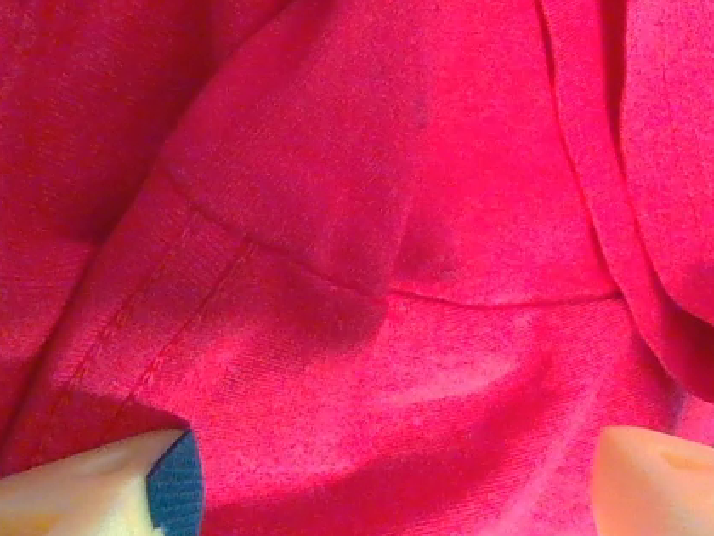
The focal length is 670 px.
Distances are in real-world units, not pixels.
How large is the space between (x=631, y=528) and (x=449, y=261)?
0.05 meters

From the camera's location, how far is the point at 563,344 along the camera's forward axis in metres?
0.13

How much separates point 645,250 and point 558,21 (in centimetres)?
5.4

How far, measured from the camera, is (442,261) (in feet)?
0.35

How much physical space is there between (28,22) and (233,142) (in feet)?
0.08

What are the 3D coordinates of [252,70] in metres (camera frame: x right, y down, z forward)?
(-0.013, -0.025, 0.083)

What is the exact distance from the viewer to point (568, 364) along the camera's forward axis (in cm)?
12.8

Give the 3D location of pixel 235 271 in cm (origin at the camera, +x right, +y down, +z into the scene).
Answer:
(-1.6, 0.0, 8.7)

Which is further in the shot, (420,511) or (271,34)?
(420,511)

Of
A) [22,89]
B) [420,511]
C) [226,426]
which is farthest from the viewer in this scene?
[420,511]

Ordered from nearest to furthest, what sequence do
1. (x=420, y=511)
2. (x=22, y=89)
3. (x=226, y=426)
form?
(x=22, y=89) → (x=226, y=426) → (x=420, y=511)

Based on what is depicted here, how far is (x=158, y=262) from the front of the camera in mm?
83

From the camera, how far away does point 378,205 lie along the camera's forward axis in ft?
0.31

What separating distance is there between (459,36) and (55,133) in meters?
0.06

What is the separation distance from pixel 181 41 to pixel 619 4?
0.249ft

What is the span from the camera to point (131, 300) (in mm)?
82

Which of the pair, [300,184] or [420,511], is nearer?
[300,184]

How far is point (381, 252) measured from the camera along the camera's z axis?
3.79 inches

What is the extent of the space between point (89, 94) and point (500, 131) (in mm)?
64

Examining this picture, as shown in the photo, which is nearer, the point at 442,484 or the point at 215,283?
the point at 215,283

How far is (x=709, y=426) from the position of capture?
0.17 m

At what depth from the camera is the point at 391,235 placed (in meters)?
0.10

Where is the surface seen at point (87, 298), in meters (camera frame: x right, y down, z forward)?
(-0.031, 0.003, 0.079)
